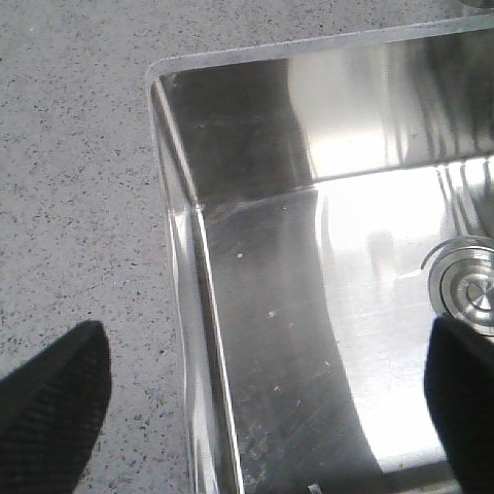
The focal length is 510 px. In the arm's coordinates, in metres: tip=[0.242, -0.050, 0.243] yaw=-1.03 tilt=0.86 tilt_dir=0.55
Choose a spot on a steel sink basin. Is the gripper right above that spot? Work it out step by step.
Steel sink basin: pixel (292, 310)
Spot straight below the gripper: (258, 455)
Error right in the image: about 0.033 m
Error up in the image: about 0.132 m
Image right, in the arm's axes = (cos(yaw), sin(yaw)) = (cos(-1.03), sin(-1.03)) = (0.515, -0.857)
Image up, in the arm's axes = (-sin(yaw), cos(yaw)) = (0.857, 0.515)
Move = error right * image right + error up * image up = 0.033 * (0.515, -0.857) + 0.132 * (0.857, 0.515) = (0.130, 0.040) m
Goal = tip + move = (0.242, -0.050) + (0.130, 0.040) = (0.372, -0.010) m
Distance to move = sqrt(0.130^2 + 0.040^2) = 0.136 m
Lined up (within 0.02 m)? 0.136 >= 0.02, so no
